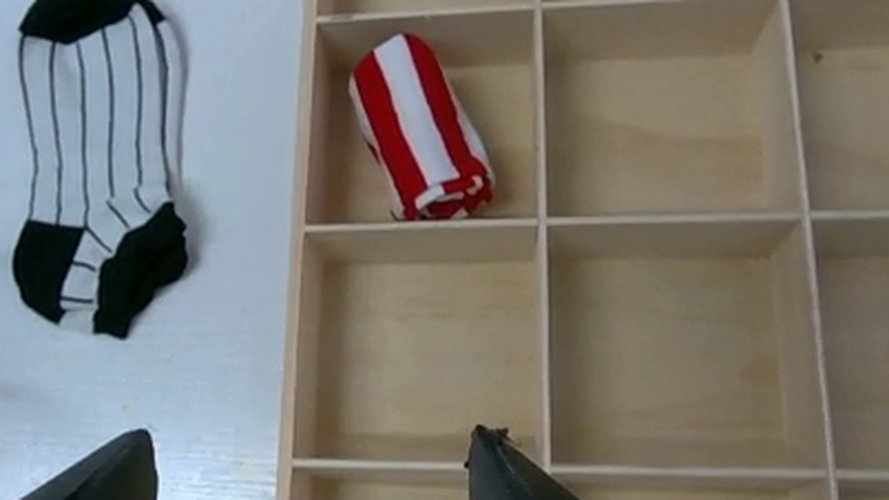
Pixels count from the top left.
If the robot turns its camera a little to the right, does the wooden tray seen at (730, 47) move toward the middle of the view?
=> yes
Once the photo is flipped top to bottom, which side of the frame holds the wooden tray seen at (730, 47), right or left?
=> right
